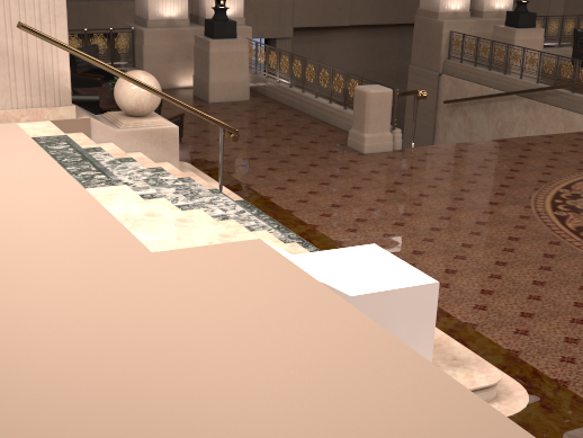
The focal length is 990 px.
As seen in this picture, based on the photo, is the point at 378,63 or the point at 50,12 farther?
the point at 378,63

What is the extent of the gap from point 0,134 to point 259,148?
4.52 metres

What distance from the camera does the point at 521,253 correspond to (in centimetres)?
952

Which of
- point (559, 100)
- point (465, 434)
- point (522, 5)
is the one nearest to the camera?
point (465, 434)

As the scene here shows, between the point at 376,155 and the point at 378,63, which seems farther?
the point at 378,63

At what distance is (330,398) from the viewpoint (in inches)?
179

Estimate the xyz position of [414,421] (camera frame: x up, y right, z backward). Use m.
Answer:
(-0.90, 0.55, -4.37)

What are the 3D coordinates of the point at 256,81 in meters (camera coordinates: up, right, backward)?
(2.28, -0.60, -16.95)

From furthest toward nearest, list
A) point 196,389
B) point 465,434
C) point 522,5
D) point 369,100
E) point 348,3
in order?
point 348,3 > point 522,5 > point 369,100 > point 196,389 > point 465,434

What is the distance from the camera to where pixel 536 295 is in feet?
27.9

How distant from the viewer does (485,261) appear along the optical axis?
30.4ft

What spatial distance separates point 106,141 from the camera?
10266 mm

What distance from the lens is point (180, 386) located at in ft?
15.2

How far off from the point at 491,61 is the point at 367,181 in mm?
7297

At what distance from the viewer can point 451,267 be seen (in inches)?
358

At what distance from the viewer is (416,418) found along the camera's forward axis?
14.4 feet

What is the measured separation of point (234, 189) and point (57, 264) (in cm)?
528

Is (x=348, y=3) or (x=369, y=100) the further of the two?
(x=348, y=3)

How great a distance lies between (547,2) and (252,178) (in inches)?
569

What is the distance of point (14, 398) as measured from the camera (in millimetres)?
4460

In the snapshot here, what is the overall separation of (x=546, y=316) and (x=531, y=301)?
339 millimetres

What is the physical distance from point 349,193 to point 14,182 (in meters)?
4.52

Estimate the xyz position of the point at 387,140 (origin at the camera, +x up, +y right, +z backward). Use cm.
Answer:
(102, 127, -1321)
